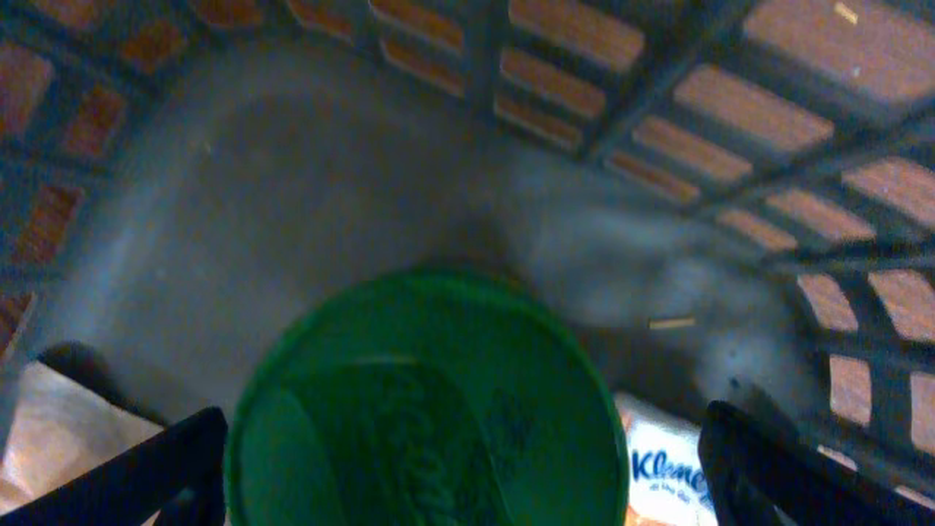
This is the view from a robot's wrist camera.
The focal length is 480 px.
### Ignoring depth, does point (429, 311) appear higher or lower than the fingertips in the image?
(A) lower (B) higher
B

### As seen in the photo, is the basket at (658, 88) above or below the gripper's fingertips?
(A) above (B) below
A

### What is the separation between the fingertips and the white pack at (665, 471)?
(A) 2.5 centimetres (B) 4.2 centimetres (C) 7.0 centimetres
C

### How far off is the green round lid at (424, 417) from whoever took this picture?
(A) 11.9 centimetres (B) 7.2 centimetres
B

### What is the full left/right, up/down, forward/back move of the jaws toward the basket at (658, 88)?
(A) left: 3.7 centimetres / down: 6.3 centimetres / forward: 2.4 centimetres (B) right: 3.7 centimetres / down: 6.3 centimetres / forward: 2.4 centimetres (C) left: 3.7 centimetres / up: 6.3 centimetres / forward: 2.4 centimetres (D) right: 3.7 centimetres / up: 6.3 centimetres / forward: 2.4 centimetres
D

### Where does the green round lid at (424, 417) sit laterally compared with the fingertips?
Left: 0.6 centimetres

